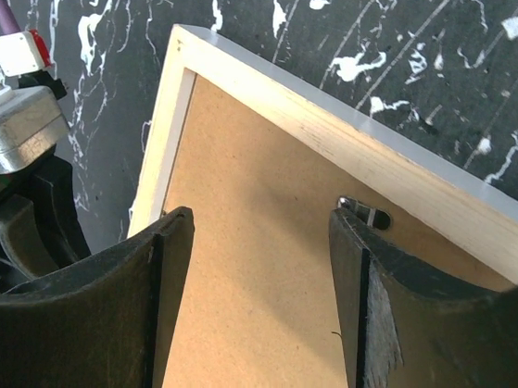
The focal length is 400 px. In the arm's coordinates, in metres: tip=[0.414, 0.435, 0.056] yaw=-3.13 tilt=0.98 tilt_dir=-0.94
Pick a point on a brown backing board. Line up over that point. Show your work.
Brown backing board: at (258, 184)
Spot straight below the gripper: (298, 206)
Error right in the image ≈ -0.022 m
Error up in the image ≈ 0.006 m
Image right, in the arm's axes = (cos(yaw), sin(yaw)) = (cos(-3.13), sin(-3.13)) = (-1.000, -0.012)
Image up, in the arm's axes = (-sin(yaw), cos(yaw)) = (0.012, -1.000)
Move = error right × image right + error up × image up = -0.022 × (-1.000, -0.012) + 0.006 × (0.012, -1.000) = (0.022, -0.006) m
Target = tip + move = (0.414, 0.435) + (0.022, -0.006) = (0.436, 0.429) m
Distance to move = √(0.022² + (-0.006)²) = 0.023 m
Already lined up (within 0.02 m)? 0.023 ≥ 0.02, so no
